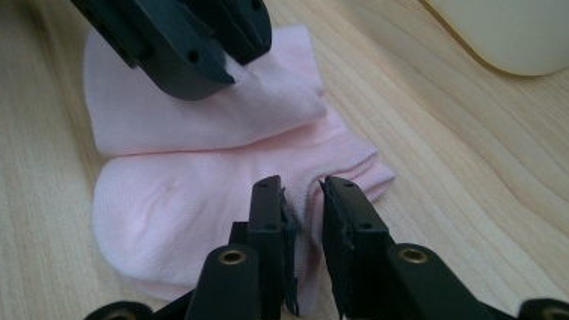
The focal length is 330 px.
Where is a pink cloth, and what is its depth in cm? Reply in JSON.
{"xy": [174, 195], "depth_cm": 10.1}
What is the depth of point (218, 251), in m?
0.065
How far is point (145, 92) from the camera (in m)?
0.113
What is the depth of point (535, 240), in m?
0.120
